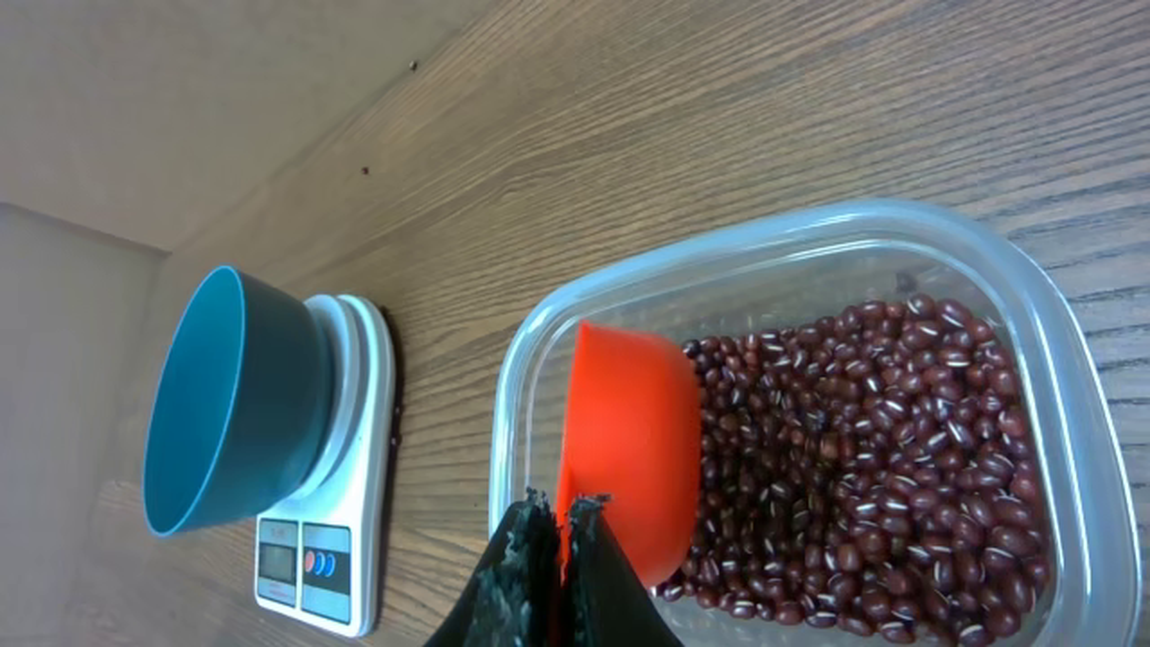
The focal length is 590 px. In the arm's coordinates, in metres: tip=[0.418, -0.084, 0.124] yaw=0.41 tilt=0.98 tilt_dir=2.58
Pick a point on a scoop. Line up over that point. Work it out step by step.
Scoop: pixel (633, 439)
Going straight down, the gripper lands at: (803, 529)
Error right in the picture ≈ -0.004 m
Error up in the picture ≈ 0.018 m
Picture right, in the arm's axes = (cos(yaw), sin(yaw)) = (cos(0.41), sin(0.41)) = (0.917, 0.399)
Picture up, in the arm's axes = (-sin(yaw), cos(yaw)) = (-0.399, 0.917)
Move = error right × picture right + error up × picture up = -0.004 × (0.917, 0.399) + 0.018 × (-0.399, 0.917) = (-0.011, 0.015) m
Target = tip + move = (0.418, -0.084) + (-0.011, 0.015) = (0.407, -0.069) m
Length of the move = √((-0.011)² + 0.015²) = 0.019 m
Already lined up (within 0.02 m)? 0.019 < 0.02, so yes
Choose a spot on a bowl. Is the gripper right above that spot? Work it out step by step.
Bowl: pixel (238, 428)
Going straight down, the gripper lands at: (803, 529)
Error right in the picture ≈ -0.267 m
Error up in the picture ≈ 0.045 m
Picture right, in the arm's axes = (cos(yaw), sin(yaw)) = (cos(0.41), sin(0.41)) = (0.917, 0.399)
Picture up, in the arm's axes = (-sin(yaw), cos(yaw)) = (-0.399, 0.917)
Move = error right × picture right + error up × picture up = -0.267 × (0.917, 0.399) + 0.045 × (-0.399, 0.917) = (-0.263, -0.065) m
Target = tip + move = (0.418, -0.084) + (-0.263, -0.065) = (0.155, -0.149) m
Length of the move = √((-0.263)² + (-0.065)²) = 0.271 m
Lined up (within 0.02 m)? 0.271 ≥ 0.02, so no
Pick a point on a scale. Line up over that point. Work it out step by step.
Scale: pixel (317, 531)
Going straight down, the gripper lands at: (803, 529)
Error right in the picture ≈ -0.318 m
Error up in the picture ≈ -0.008 m
Picture right, in the arm's axes = (cos(yaw), sin(yaw)) = (cos(0.41), sin(0.41)) = (0.917, 0.399)
Picture up, in the arm's axes = (-sin(yaw), cos(yaw)) = (-0.399, 0.917)
Move = error right × picture right + error up × picture up = -0.318 × (0.917, 0.399) + (-0.008) × (-0.399, 0.917) = (-0.288, -0.134) m
Target = tip + move = (0.418, -0.084) + (-0.288, -0.134) = (0.130, -0.218) m
Length of the move = √((-0.288)² + (-0.134)²) = 0.318 m
Already lined up (within 0.02 m)? 0.318 ≥ 0.02, so no
